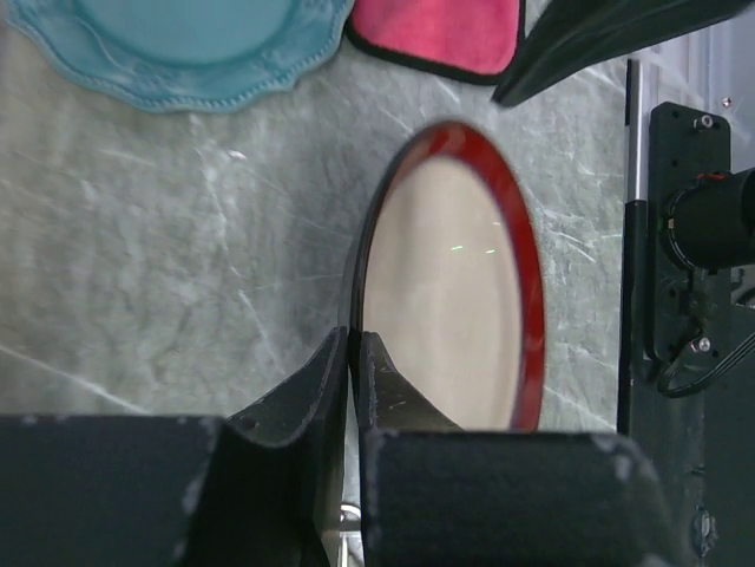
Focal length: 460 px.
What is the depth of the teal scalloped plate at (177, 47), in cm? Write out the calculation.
Physical size ~ 15.3 cm
Edges: (48, 56), (333, 56)
Size in pixels = 333 - 48 = 285 px
Distance from the camera = focal length * physical size / size in pixels = 460 * 15.3 / 285 = 24.7 cm
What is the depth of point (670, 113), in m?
0.356
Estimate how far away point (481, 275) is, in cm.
24.6
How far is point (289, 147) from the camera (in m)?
0.290
